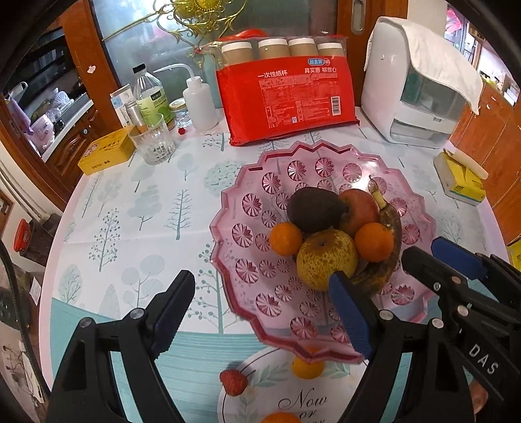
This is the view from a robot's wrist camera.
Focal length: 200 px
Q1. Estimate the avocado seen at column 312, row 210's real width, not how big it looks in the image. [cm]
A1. My estimate is 6.3 cm.

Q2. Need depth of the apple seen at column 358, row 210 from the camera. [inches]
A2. That's 8.5 in.

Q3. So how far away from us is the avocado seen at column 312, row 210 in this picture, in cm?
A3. It's 21.5 cm away.

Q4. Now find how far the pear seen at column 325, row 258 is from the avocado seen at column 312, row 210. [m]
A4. 0.056 m or so.

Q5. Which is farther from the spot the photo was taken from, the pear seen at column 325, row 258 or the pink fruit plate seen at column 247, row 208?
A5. That would be the pink fruit plate.

